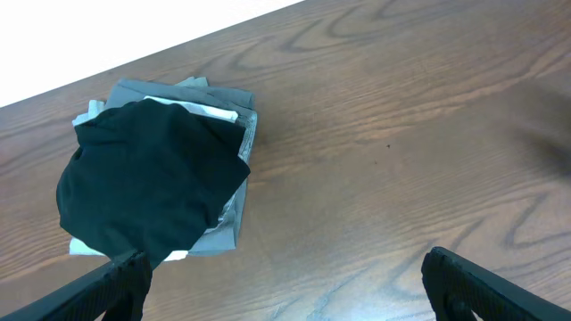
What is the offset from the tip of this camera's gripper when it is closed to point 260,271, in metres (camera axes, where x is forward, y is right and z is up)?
(0.347, -0.041, -0.136)

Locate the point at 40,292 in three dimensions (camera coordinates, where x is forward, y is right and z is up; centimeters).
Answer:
(45.7, -39.4, -21.1)

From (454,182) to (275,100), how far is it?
0.335 m

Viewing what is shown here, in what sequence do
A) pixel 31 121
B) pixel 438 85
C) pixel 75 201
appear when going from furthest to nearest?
pixel 31 121 → pixel 438 85 → pixel 75 201

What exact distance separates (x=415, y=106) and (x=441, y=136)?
6.9 cm

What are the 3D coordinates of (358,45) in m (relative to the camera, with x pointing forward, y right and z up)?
(0.566, 0.138, 0.227)

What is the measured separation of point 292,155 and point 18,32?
49.7cm

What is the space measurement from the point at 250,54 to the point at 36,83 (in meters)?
0.426

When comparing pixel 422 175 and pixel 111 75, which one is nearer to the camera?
pixel 422 175

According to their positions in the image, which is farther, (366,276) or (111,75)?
(111,75)

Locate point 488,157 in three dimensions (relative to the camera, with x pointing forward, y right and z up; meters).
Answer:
(0.472, 0.330, 0.005)

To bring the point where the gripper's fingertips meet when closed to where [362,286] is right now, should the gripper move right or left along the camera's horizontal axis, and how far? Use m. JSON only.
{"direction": "right", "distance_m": 0.111}

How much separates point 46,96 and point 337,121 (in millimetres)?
588

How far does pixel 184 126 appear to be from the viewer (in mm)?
351

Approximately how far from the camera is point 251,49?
583 mm

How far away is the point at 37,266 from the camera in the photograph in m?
0.471

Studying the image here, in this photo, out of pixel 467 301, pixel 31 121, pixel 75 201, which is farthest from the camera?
pixel 31 121

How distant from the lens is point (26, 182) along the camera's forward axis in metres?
0.524

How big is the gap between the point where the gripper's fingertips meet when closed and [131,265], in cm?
4.6

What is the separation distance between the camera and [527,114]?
0.491m

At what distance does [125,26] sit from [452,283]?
0.632m

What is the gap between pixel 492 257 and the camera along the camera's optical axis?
0.423 metres

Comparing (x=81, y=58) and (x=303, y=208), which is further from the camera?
(x=81, y=58)

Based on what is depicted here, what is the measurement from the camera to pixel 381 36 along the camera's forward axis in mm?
569

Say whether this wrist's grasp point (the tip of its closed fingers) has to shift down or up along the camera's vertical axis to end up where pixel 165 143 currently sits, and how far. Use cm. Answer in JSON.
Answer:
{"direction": "up", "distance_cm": 5.4}

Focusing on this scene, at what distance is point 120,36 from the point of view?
0.543 m

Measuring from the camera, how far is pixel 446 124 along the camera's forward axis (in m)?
0.497
